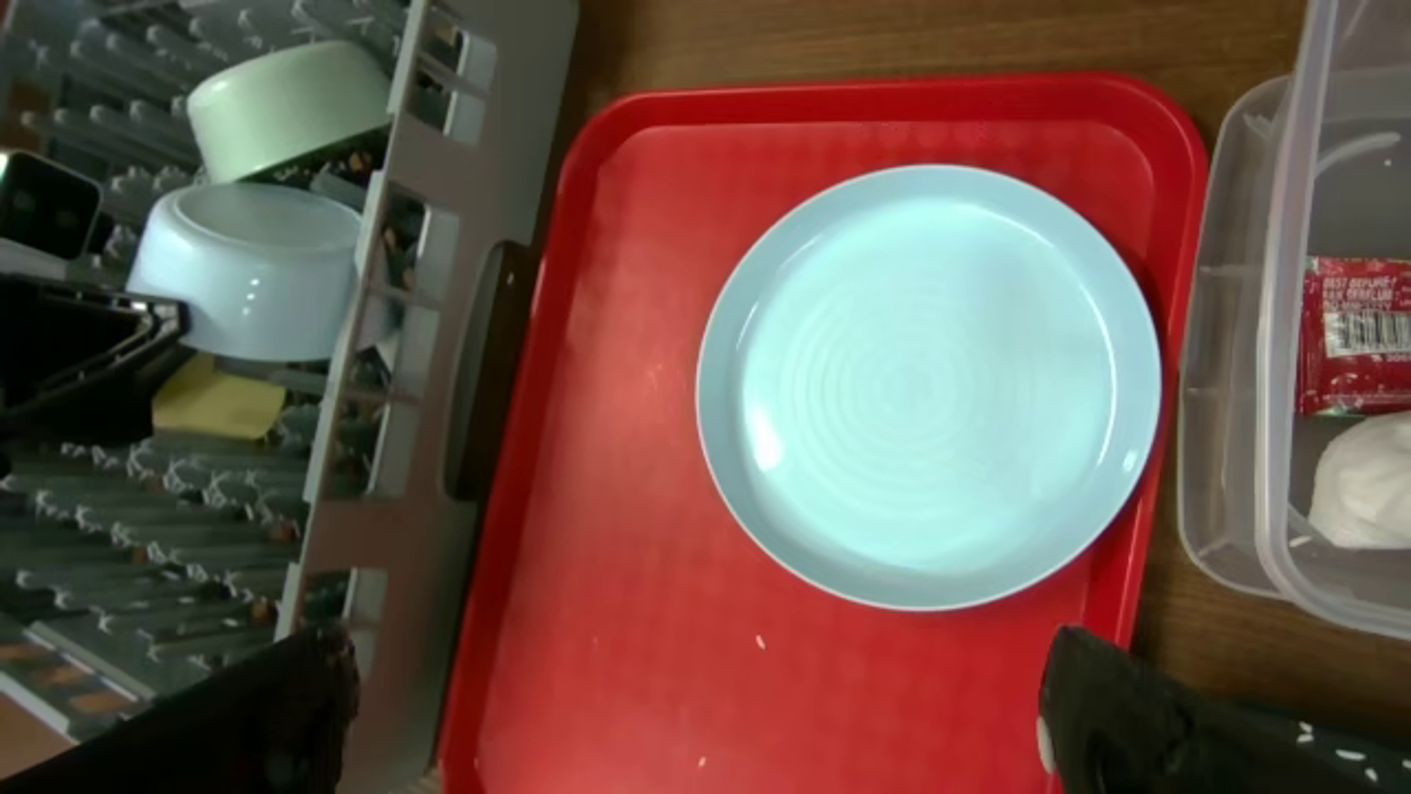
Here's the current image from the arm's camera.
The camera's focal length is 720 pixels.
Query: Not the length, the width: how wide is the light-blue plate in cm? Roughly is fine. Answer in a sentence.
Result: Width-wise, the light-blue plate comes in at 19cm.
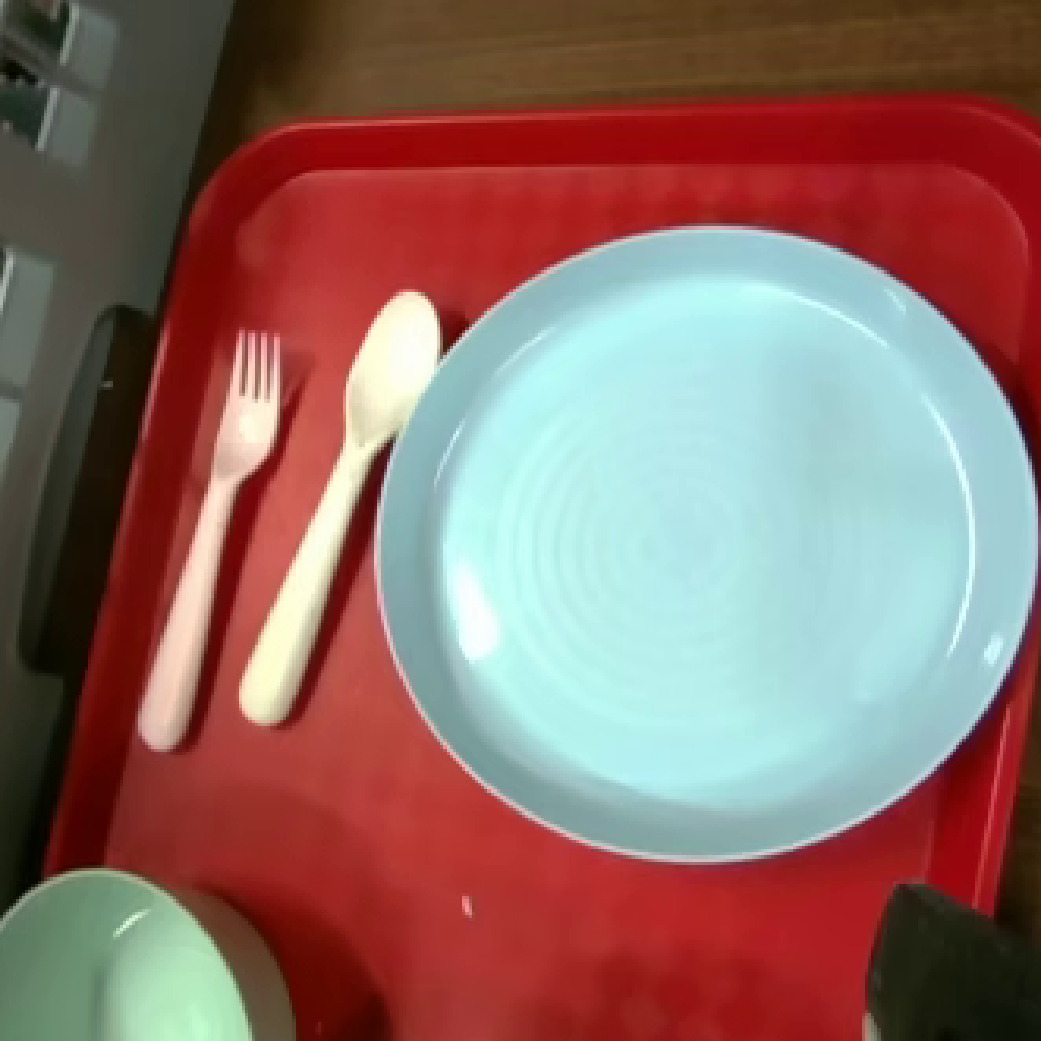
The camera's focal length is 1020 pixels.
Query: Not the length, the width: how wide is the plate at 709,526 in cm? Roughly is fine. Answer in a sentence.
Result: Width-wise, the plate at 709,526 comes in at 18cm.
